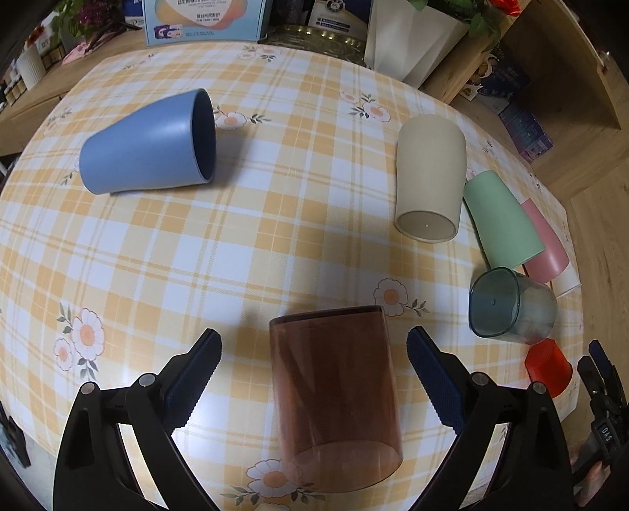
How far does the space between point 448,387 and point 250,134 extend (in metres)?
0.235

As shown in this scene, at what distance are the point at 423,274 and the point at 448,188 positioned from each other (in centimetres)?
7.6

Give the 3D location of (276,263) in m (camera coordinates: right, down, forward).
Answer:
(-0.025, 0.002, 0.167)

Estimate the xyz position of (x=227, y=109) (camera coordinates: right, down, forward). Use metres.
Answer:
(-0.089, -0.156, 0.203)

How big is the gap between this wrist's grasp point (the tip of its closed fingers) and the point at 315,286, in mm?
42

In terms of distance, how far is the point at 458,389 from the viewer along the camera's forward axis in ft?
0.207

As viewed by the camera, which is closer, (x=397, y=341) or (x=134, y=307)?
(x=134, y=307)

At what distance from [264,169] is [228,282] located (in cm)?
9.8

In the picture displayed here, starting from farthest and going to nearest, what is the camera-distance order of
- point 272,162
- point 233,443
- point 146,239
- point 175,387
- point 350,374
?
1. point 272,162
2. point 146,239
3. point 233,443
4. point 350,374
5. point 175,387

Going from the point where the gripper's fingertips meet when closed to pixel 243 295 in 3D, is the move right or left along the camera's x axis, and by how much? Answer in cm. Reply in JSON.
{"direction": "left", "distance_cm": 4.6}

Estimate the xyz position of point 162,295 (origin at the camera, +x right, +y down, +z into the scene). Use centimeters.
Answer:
(-10.3, 2.3, 14.1)

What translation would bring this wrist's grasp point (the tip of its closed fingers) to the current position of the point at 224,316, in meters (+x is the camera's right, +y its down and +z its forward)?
(-0.058, 0.001, 0.017)

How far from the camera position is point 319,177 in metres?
0.199

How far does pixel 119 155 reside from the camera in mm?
110

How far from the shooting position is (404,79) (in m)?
0.321

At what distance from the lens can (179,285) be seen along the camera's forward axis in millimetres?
146

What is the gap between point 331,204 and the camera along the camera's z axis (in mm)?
193

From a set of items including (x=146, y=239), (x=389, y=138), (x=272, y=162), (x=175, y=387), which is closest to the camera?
(x=175, y=387)

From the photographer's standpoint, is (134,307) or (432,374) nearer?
(432,374)

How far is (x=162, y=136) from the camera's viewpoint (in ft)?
0.361

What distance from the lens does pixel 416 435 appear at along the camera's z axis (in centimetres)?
14.8

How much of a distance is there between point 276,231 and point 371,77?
316 millimetres

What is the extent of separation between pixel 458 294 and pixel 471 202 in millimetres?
106

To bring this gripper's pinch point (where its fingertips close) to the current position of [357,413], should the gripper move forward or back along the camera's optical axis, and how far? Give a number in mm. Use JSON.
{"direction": "back", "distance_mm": 41}

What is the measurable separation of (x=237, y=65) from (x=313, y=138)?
0.596 ft

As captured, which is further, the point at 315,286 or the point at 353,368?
the point at 315,286

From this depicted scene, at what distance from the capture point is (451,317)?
0.619 feet
